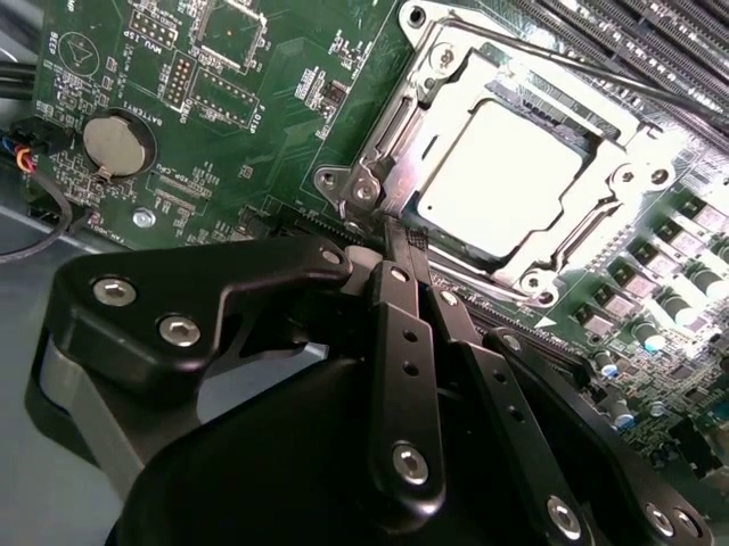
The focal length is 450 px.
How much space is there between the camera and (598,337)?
18.2cm

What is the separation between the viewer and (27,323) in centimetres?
13.1

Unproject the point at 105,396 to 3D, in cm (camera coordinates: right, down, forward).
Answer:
(-3.8, 1.9, 6.6)

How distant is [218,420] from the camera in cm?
6.7

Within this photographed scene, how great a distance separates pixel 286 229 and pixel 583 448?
10.7 centimetres

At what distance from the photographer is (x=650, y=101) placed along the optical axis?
0.13m

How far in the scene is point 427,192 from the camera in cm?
14.6

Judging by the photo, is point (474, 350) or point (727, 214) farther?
point (727, 214)

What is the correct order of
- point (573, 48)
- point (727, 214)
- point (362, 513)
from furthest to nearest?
1. point (727, 214)
2. point (573, 48)
3. point (362, 513)

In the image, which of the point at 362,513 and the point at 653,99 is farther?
the point at 653,99

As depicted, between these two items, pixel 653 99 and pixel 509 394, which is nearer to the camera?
pixel 509 394

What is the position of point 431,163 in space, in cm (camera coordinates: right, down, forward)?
(2.1, -3.4, 14.2)

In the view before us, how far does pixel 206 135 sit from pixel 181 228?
0.122 ft

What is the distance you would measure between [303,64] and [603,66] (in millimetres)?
88

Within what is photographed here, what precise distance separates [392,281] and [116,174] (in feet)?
0.34

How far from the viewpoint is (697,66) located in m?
0.13

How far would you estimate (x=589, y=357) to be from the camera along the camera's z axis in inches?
7.37

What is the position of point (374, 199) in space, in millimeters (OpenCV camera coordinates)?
(4, -24, 150)

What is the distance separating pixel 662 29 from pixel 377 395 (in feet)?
0.42

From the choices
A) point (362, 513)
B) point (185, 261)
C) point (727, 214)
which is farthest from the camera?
point (727, 214)

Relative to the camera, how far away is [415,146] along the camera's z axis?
139 millimetres

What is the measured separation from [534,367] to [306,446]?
0.216 ft

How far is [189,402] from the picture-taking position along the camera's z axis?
2.83 inches
